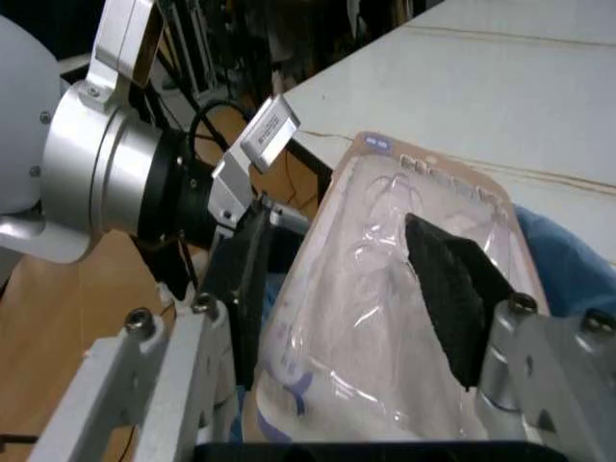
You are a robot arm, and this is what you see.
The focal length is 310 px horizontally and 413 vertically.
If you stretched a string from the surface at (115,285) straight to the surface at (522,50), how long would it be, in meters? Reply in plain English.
Looks like 1.83 m.
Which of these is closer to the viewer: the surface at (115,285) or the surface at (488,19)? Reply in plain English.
The surface at (488,19).
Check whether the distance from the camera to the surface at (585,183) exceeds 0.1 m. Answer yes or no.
Yes.
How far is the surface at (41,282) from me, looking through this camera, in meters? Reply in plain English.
That's 1.76 m.
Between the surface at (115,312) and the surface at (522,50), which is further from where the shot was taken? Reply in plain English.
the surface at (115,312)
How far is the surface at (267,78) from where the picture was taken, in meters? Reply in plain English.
2.41 m from the camera.
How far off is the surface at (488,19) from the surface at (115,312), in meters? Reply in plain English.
1.71 m
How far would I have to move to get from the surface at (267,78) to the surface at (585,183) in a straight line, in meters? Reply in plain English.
~2.33 m
